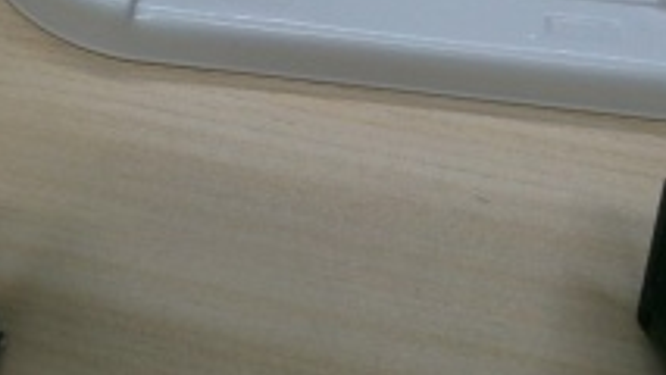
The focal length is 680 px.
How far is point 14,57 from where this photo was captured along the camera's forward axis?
11.1 centimetres

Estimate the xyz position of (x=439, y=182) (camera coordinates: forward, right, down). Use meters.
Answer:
(0.108, 0.016, -0.001)

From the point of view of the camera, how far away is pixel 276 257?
10.0cm

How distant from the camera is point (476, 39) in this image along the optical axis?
10.8 centimetres

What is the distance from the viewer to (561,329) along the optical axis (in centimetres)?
9.9

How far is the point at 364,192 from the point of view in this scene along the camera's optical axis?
0.106 m

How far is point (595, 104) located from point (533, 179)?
0.017m

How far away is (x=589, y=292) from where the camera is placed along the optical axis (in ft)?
0.335

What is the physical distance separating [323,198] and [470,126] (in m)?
0.028

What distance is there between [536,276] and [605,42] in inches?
1.52

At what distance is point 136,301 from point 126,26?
1.72 inches

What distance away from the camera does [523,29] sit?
110 mm

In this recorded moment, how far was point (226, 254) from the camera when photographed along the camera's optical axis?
9.9 cm

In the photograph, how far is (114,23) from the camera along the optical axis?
10.5 cm

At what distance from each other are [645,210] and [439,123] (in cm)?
3.3

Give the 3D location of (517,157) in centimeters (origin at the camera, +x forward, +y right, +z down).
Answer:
(11.1, 2.9, -0.5)

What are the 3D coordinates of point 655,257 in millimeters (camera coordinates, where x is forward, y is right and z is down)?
(87, 38, 8)

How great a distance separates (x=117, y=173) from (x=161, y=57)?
0.069 ft
